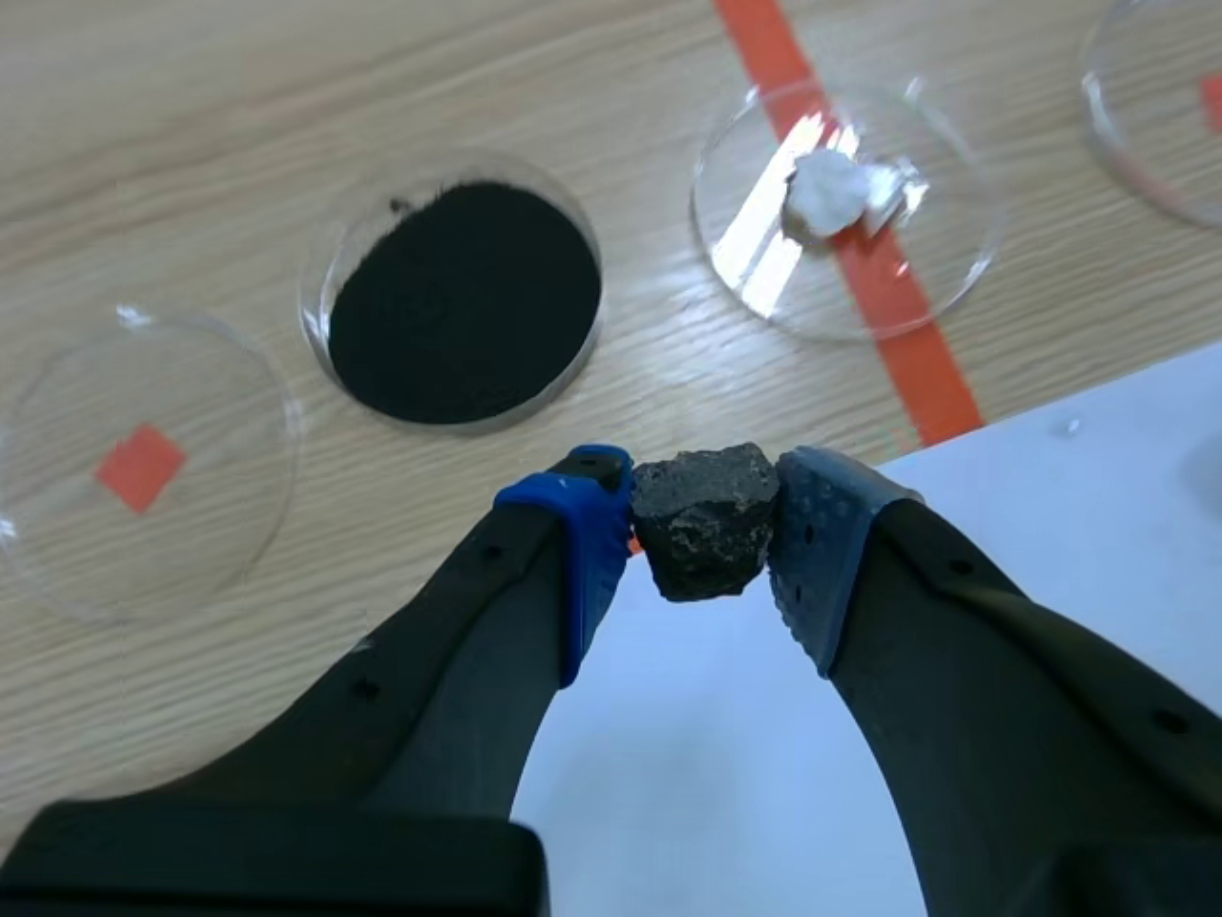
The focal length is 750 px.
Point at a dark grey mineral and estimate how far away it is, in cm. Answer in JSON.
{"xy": [707, 518], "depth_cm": 12.7}
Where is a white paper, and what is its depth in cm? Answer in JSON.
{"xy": [1070, 516], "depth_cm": 21.0}
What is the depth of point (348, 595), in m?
0.210
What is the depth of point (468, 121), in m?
0.244
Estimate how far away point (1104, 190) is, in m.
0.234
